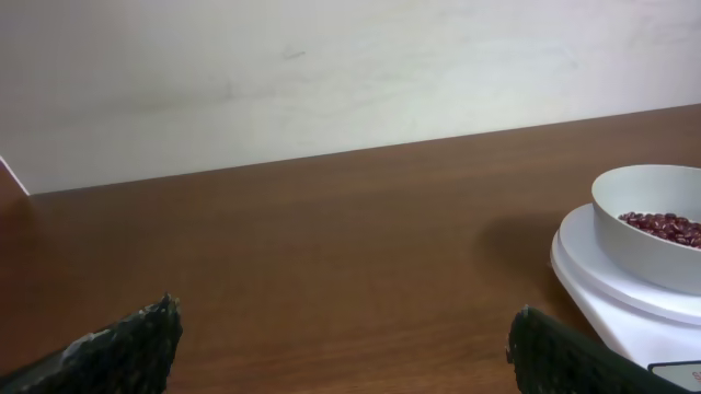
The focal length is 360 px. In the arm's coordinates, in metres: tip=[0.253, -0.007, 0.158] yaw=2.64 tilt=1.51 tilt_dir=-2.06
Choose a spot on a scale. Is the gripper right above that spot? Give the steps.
Scale: at (643, 316)
Where the gripper would land: below the picture
Error right in the picture ≈ 0.190 m
Error up in the picture ≈ 0.110 m
Picture right, in the arm's axes = (cos(yaw), sin(yaw)) = (cos(2.64), sin(2.64)) = (-0.877, 0.481)
Picture up, in the arm's axes = (-sin(yaw), cos(yaw)) = (-0.481, -0.877)
Move = error right × picture right + error up × picture up = 0.190 × (-0.877, 0.481) + 0.110 × (-0.481, -0.877) = (-0.220, -0.005) m
New position = tip + move = (0.253, -0.007) + (-0.220, -0.005) = (0.033, -0.012) m
Length of the move = √((-0.220)² + (-0.005)²) = 0.220 m
Lined up (within 0.02 m)? 0.220 ≥ 0.02, so no
